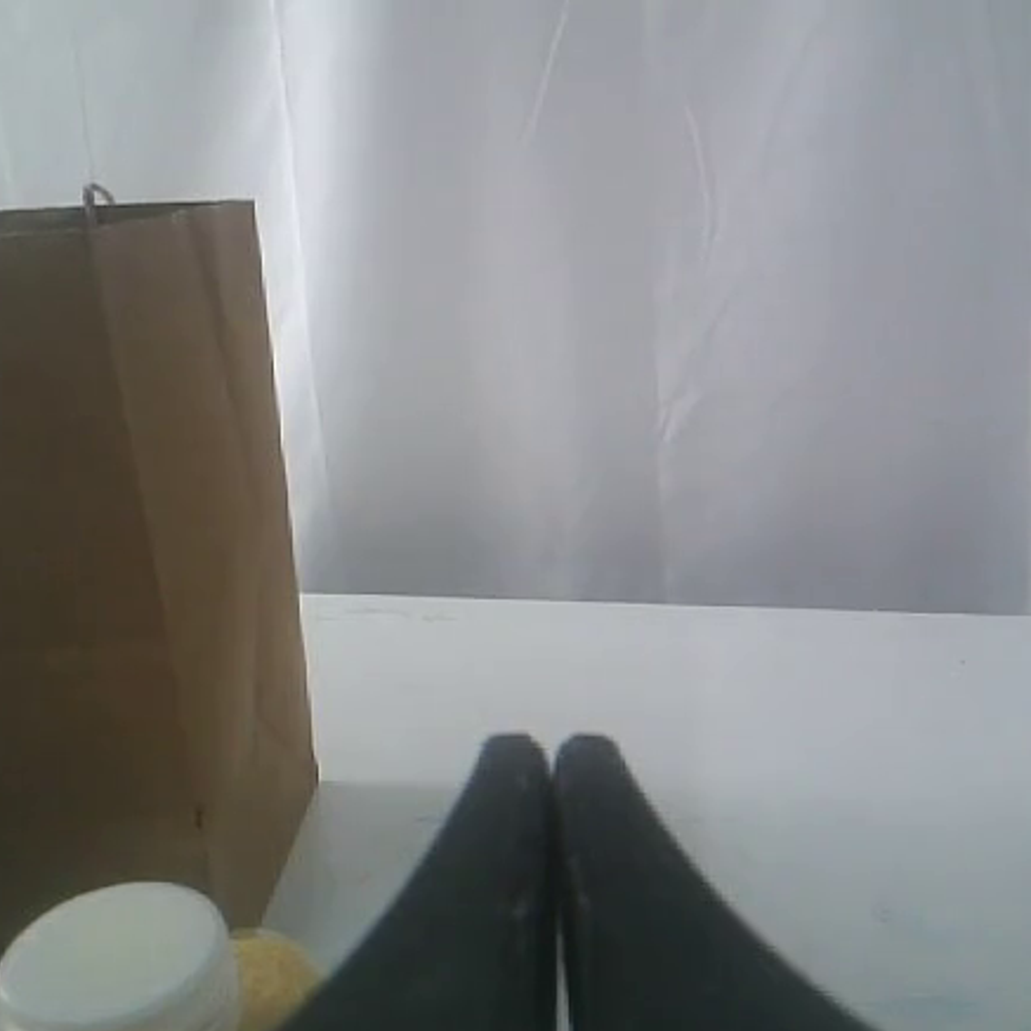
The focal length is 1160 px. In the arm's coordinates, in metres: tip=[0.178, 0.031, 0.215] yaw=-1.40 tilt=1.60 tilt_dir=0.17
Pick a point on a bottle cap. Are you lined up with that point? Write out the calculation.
Bottle cap: pixel (119, 992)
Spot straight below the gripper: below the image
Gap right in the image ≈ -0.071 m
Gap up in the image ≈ 0.061 m
Image right, in the arm's axes = (cos(yaw), sin(yaw)) = (cos(-1.40), sin(-1.40)) = (0.170, -0.985)
Image up, in the arm's axes = (-sin(yaw), cos(yaw)) = (0.985, 0.170)
Move = gap right × image right + gap up × image up = -0.071 × (0.170, -0.985) + 0.061 × (0.985, 0.170) = (0.048, 0.080) m
Goal = tip + move = (0.178, 0.031) + (0.048, 0.080) = (0.226, 0.111) m
Length of the move = √(0.048² + 0.080²) = 0.093 m
Lined up (within 0.02 m)? 0.093 ≥ 0.02, so no
